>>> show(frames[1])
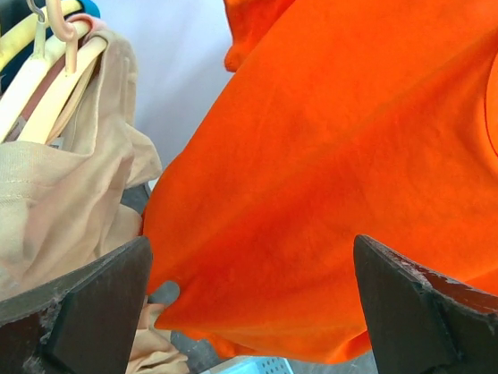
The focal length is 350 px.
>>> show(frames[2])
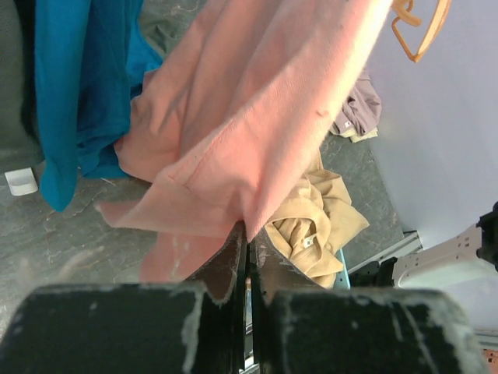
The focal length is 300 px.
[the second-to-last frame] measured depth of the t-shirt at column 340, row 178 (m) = 0.274
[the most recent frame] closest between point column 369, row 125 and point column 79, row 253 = point column 79, row 253
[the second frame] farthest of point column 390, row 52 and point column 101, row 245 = point column 390, row 52
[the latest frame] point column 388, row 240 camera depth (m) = 0.805
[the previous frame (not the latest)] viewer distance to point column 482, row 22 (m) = 0.215
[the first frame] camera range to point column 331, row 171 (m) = 0.276
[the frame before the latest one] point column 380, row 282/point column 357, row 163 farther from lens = point column 357, row 163
